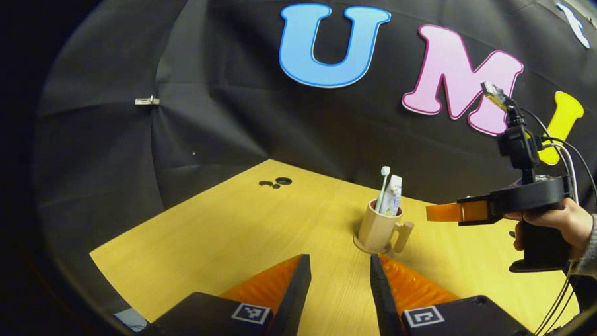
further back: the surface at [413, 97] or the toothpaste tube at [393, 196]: surface at [413, 97]
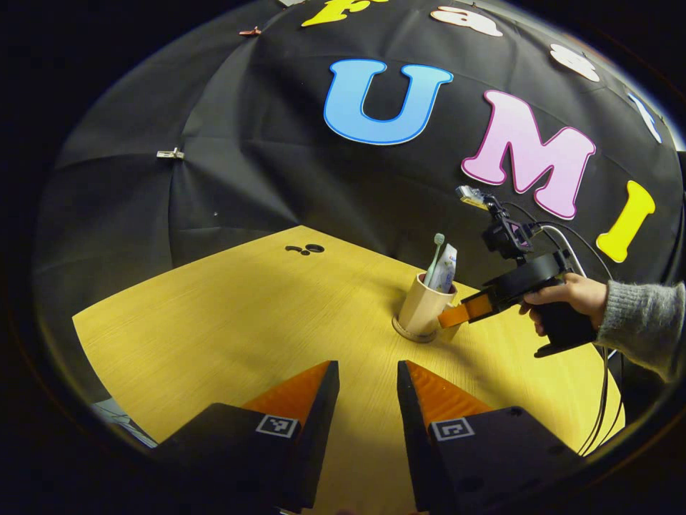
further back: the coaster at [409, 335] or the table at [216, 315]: coaster
